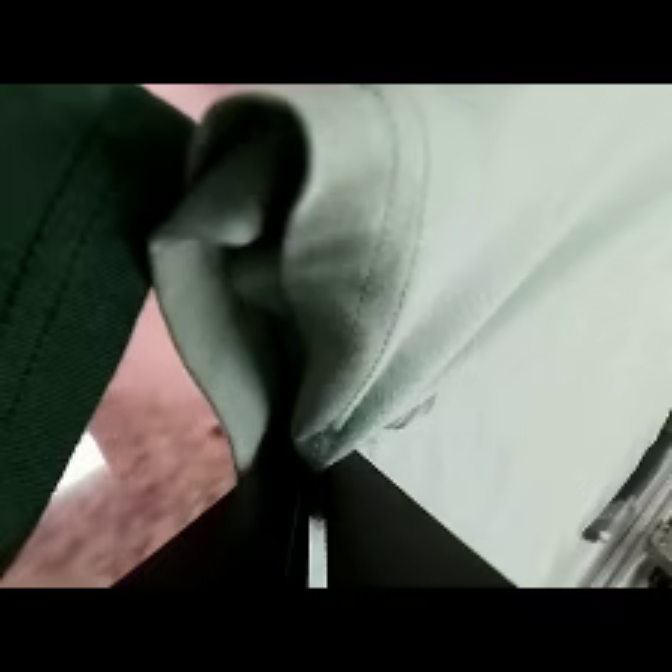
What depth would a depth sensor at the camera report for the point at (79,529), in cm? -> 20.0cm
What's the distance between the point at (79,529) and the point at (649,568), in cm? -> 60.2cm
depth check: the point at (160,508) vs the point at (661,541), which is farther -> The point at (661,541)
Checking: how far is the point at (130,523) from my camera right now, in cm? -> 21.2cm
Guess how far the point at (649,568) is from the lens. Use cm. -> 65.1cm
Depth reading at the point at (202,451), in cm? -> 22.2cm
